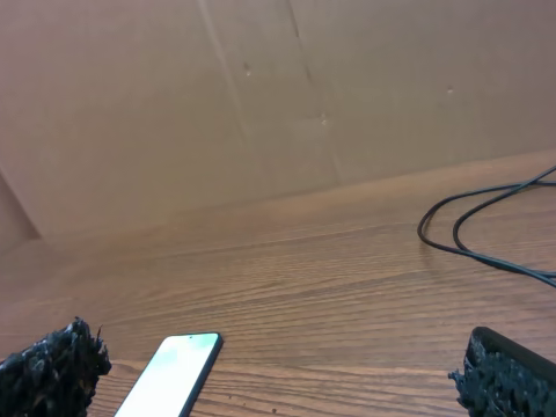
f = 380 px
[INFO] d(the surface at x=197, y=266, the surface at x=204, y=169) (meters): 0.234
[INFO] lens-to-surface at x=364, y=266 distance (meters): 0.425
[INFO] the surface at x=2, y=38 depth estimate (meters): 0.744
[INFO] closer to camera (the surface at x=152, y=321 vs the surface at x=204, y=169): surface at x=152, y=321
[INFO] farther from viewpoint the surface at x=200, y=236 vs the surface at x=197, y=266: surface at x=200, y=236
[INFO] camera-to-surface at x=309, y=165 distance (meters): 0.654
